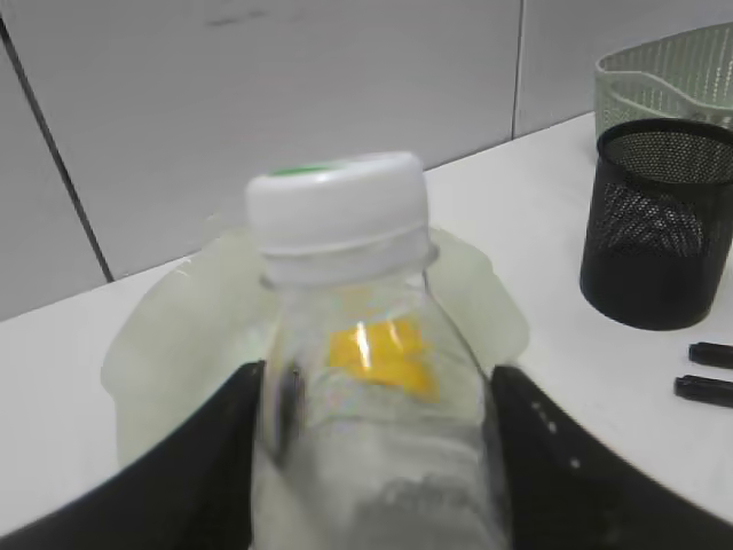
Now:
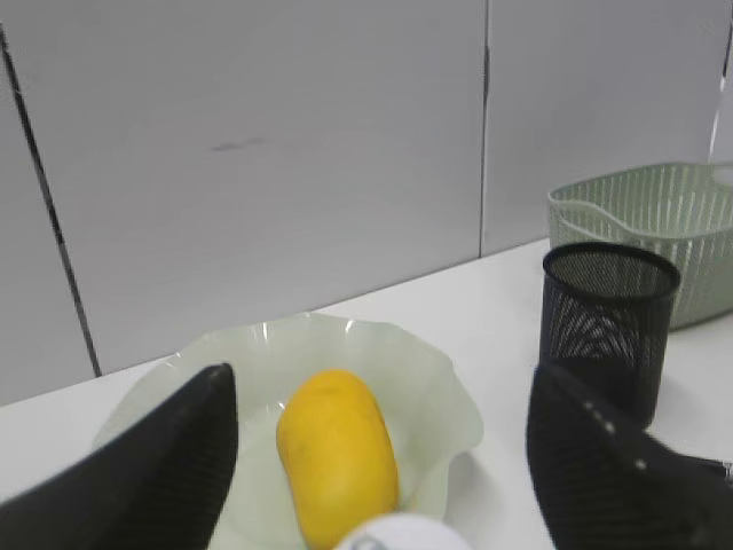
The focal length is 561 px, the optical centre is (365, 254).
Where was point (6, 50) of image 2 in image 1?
out of view
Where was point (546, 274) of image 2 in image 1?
[600, 158]
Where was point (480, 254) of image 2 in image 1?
[513, 135]
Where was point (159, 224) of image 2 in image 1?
[156, 113]
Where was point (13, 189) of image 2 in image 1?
out of view
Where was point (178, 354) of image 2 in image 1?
[188, 260]
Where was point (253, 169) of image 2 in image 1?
[256, 44]
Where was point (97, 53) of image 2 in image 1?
out of view
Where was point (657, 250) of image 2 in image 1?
[726, 125]
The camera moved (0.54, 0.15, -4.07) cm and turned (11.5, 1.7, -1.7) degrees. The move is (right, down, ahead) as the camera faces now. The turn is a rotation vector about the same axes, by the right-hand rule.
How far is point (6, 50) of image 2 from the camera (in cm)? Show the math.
In image 1: out of view, so can't triangulate
Depth by eye ~ 35.6 cm
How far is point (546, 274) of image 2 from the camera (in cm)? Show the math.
In image 1: (600, 158)
Lens distortion: small
With the camera's turn undone = (600, 158) rotated by (-11.5, -1.7, 1.7) degrees = (579, 279)
Shift in x = 579 - 546 = 33 px
Pixels from centre = 579 - 365 = 214 px
Depth = (focal length * move right - pixels from centre * move ahead) / shift = (561 * 0.54 - 214 * (-4.07)) / 33 = (302.94 - (-870.98)) / 33 = 1173.92 / 33 = 35.6 cm
